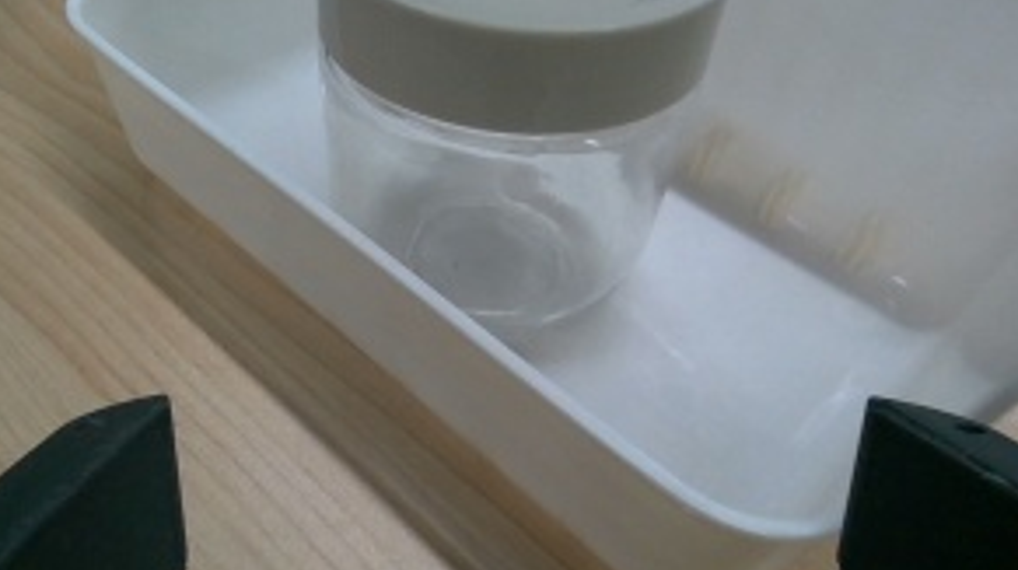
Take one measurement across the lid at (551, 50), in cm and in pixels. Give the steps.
Physical size ≈ 7.0 cm
Edge pixels: (327, 50), (708, 50)
Size in pixels = 708 − 327 = 381 px
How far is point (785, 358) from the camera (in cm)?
19.7
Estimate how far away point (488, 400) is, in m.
0.144
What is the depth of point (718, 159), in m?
0.228
